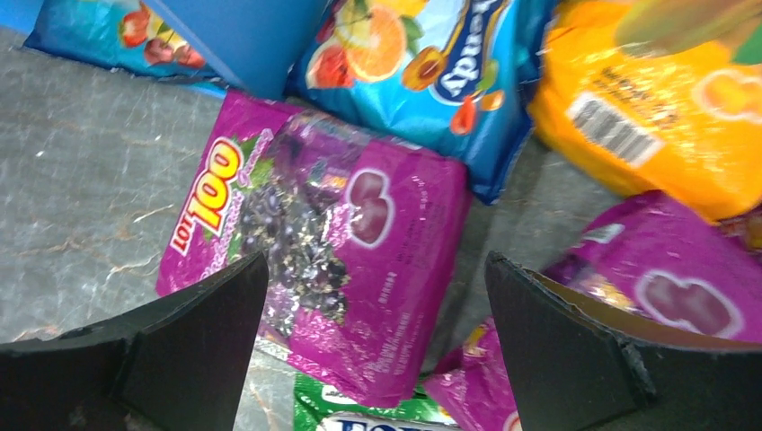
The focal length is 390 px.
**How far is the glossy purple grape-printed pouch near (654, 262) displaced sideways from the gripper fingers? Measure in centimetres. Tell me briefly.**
Close to 12 cm right.

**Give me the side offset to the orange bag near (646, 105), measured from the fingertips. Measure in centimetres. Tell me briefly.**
13 cm right to line up with the orange bag near (646, 105).

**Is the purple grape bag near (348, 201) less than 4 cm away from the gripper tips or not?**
No

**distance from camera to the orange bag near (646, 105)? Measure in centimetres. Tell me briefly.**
Somewhere near 19 cm.

